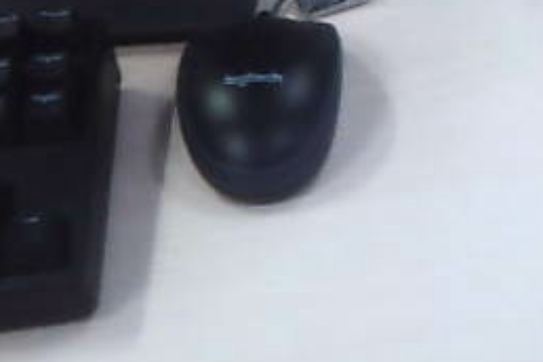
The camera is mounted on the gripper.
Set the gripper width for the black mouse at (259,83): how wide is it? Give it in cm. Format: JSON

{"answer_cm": 5.6}

